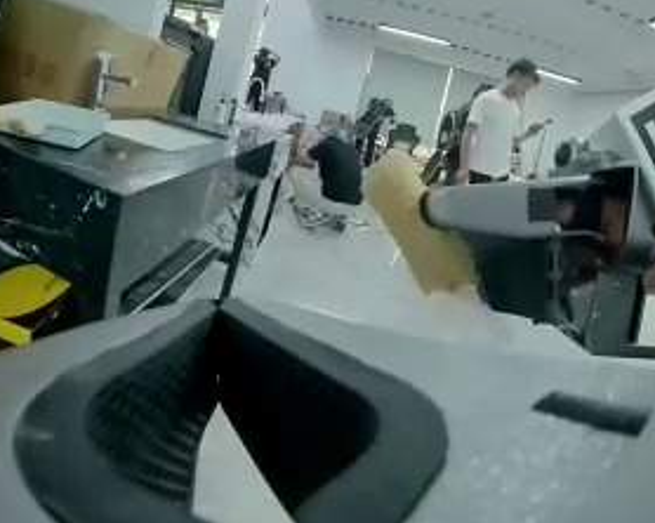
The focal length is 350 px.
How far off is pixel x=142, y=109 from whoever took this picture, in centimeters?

approximately 106.2 cm

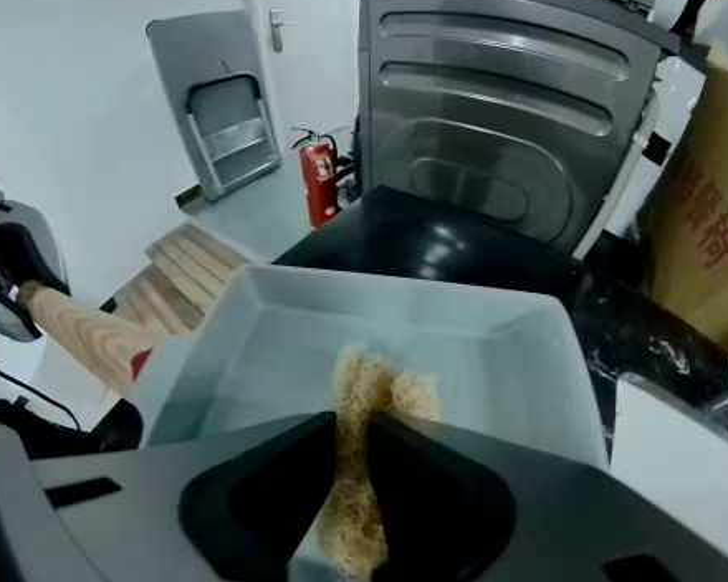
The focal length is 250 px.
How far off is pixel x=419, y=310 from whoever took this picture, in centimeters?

approximately 14.8 cm

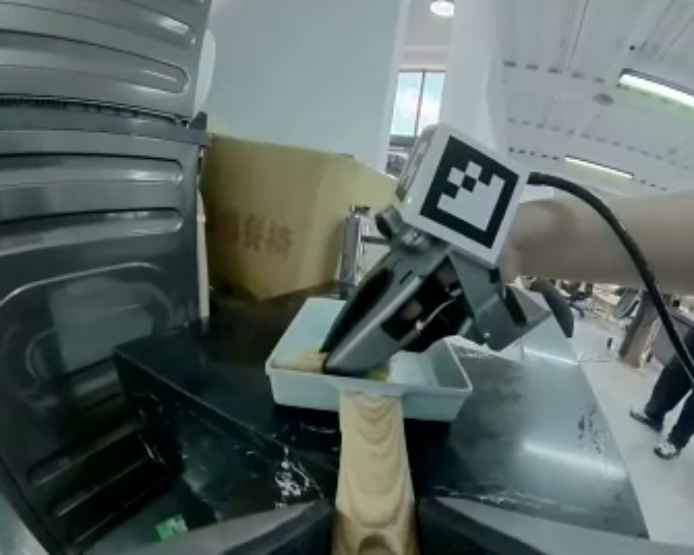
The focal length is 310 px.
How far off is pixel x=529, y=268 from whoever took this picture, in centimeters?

approximately 22.1 cm

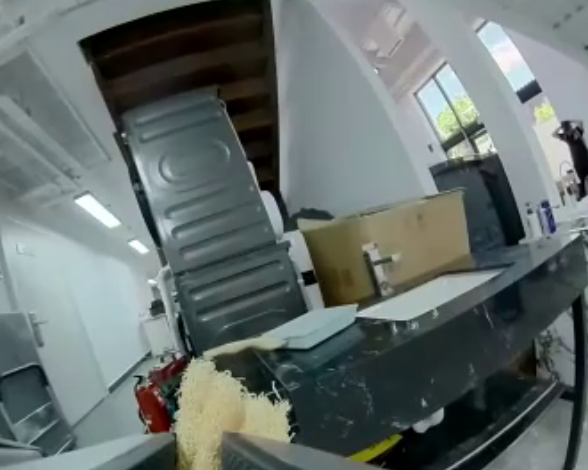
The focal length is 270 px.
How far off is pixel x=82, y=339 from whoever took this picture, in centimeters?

approximately 227.4 cm

